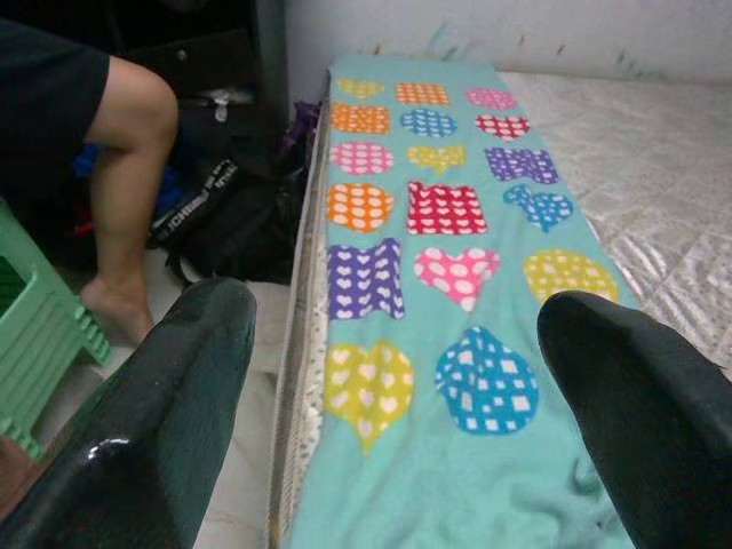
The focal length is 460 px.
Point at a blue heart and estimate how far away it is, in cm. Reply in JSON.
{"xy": [544, 208], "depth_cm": 81.4}
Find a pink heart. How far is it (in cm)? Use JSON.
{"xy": [461, 275], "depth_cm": 66.1}
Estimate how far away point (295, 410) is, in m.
0.490
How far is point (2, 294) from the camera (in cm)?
77.7
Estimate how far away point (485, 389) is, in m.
0.514
